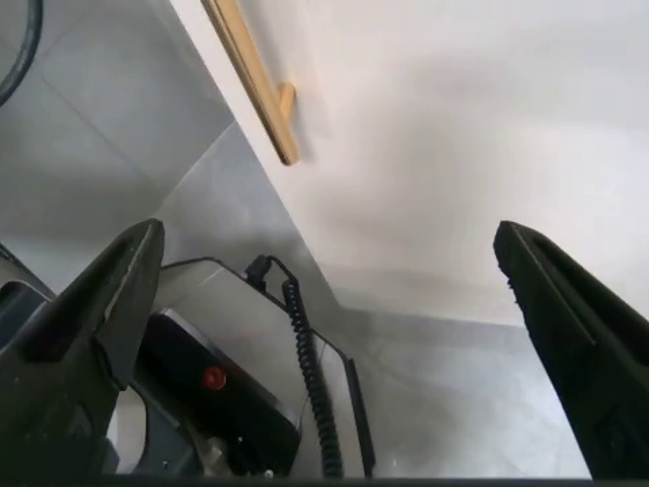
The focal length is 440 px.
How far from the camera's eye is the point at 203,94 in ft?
3.04

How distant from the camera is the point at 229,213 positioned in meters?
0.92

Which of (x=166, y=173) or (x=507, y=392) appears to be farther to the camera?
(x=166, y=173)

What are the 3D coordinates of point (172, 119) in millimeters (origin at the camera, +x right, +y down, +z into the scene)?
(-318, -258, 899)

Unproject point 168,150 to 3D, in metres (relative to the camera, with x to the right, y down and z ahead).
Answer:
(-0.340, -0.201, 0.937)

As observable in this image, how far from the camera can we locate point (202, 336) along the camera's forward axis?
24.38 inches

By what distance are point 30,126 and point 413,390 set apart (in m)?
0.73

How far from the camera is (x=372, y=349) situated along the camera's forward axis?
680 millimetres

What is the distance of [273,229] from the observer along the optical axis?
0.89 meters

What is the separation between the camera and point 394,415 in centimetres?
64.5

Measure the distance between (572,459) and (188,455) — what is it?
510 mm

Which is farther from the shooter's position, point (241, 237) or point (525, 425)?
point (241, 237)

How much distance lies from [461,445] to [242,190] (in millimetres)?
617

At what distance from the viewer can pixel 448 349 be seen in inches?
25.85

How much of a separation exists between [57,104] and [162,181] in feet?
0.99

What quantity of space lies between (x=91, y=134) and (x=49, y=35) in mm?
181

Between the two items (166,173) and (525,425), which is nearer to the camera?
(525,425)

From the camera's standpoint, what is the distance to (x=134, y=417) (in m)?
0.38

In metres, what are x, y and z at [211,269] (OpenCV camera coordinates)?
(-0.170, 0.040, 0.654)

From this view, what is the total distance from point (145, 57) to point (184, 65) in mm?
92

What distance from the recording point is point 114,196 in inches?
35.32
